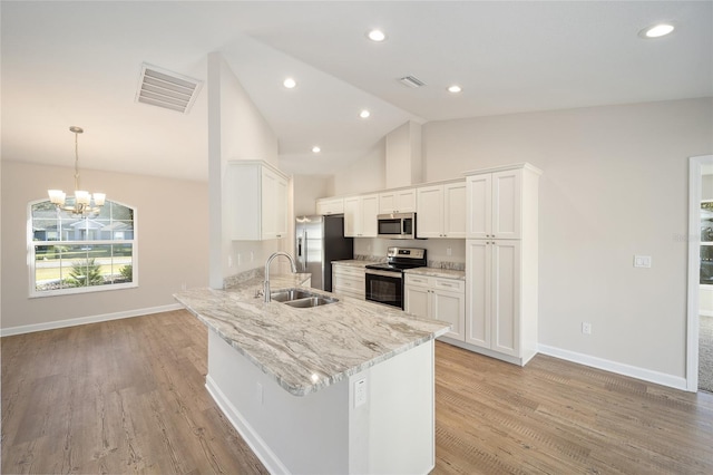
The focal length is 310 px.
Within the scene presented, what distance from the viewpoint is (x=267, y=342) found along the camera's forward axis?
5.27 ft

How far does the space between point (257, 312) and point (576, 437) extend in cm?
249

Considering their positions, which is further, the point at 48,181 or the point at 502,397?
the point at 48,181

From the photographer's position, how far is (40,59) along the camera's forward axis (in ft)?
8.07

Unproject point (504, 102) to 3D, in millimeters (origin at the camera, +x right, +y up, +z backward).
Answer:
(1695, 1554, -3529)

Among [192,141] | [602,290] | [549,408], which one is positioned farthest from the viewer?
[192,141]

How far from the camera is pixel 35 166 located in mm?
4566

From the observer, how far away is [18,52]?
2.35 meters

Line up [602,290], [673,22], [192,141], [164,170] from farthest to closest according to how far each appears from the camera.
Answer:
1. [164,170]
2. [192,141]
3. [602,290]
4. [673,22]

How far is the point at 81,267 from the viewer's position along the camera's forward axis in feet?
16.7

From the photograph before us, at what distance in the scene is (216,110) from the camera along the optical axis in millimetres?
2854

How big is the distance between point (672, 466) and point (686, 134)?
2.83m

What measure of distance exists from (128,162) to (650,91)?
6.63m

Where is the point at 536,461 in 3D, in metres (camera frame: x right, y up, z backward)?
(1.18, -1.46, -2.01)

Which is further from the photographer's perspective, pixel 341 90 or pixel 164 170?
pixel 164 170

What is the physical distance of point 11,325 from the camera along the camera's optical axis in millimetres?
4465

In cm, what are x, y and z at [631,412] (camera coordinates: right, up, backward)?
(229, -145, -256)

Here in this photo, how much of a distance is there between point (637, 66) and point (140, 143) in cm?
551

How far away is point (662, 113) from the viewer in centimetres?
301

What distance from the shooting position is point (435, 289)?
162 inches

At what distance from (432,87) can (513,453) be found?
3327 mm

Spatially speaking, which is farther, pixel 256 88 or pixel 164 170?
pixel 164 170

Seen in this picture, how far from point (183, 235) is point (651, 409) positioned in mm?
6981
